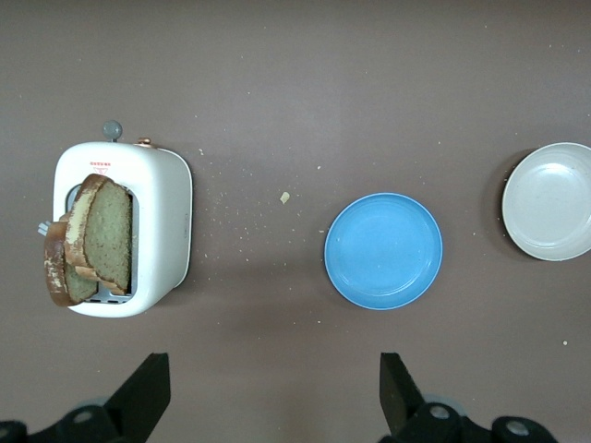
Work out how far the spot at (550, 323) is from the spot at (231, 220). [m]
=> 0.604 m.
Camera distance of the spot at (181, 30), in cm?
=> 56.3 cm.
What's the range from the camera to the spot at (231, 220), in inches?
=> 23.8 in.
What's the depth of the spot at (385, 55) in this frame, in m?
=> 0.577 m.
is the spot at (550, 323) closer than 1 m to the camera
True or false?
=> True.
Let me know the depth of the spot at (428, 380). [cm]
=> 65.3 cm.
